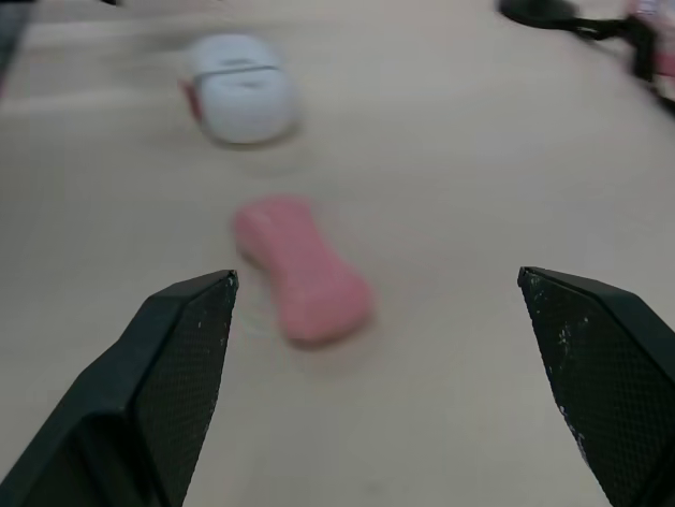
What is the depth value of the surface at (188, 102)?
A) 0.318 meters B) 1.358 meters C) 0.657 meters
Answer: A)
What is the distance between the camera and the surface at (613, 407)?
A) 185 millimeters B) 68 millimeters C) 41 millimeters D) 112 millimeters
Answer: B)
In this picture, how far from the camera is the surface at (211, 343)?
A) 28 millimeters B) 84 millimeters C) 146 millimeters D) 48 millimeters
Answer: B)
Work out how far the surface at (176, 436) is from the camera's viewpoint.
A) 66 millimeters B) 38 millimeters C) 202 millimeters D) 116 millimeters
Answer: A)
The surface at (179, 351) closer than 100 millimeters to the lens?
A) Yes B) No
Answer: A)
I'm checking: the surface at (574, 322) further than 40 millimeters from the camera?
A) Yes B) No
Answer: A)
